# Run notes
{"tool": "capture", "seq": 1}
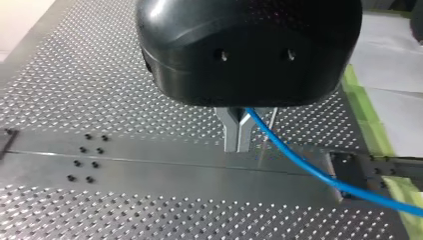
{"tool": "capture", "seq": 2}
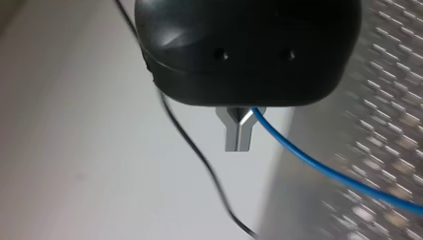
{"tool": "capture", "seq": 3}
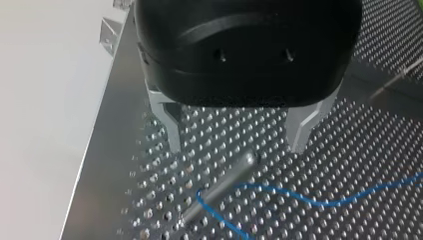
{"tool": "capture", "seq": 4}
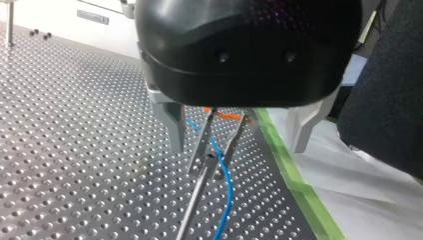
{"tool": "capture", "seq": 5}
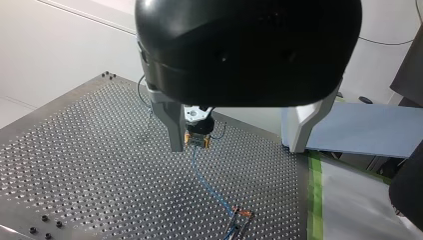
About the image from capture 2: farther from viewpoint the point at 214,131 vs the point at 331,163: The point at 214,131
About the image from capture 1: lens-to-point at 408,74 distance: 31 inches
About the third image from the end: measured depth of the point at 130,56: 16 inches
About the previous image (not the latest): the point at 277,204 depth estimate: 17 inches
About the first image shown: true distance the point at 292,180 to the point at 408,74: 20 inches
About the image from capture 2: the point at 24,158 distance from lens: 14 inches
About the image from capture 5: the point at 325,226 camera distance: 31 inches
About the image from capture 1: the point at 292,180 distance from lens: 21 inches
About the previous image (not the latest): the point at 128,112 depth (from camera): 21 inches
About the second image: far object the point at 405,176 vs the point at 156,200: The point at 156,200
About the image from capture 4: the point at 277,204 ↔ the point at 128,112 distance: 12 inches
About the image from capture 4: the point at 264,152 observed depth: 23 inches
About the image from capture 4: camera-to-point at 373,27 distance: 48 inches
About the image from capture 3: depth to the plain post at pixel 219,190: 9 inches
